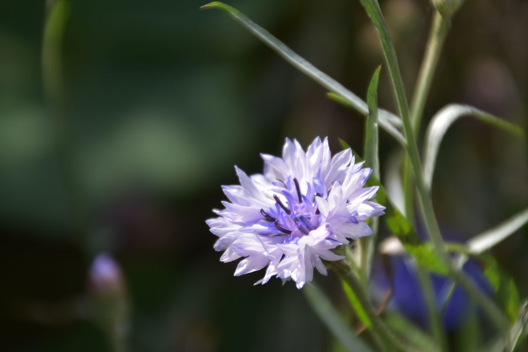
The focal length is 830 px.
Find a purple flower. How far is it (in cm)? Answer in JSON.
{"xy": [295, 213], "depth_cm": 19.7}
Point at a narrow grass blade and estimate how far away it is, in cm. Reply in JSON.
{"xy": [373, 165], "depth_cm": 20.6}
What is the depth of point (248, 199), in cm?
20.0
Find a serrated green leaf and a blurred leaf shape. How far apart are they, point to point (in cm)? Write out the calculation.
Serrated green leaf: pixel (404, 228), depth ~ 20.8 cm
Blurred leaf shape: pixel (444, 125), depth ~ 21.5 cm
Difference in the image plane ~ 2.9 cm
Depth difference = 21.5 - 20.8 = 0.7 cm
Total distance = sqrt(difference in the image plane**2 + depth difference**2) = sqrt(2.9**2 + 0.7**2) = 3.0 cm
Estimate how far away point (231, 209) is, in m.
0.197
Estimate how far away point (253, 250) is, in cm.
19.0
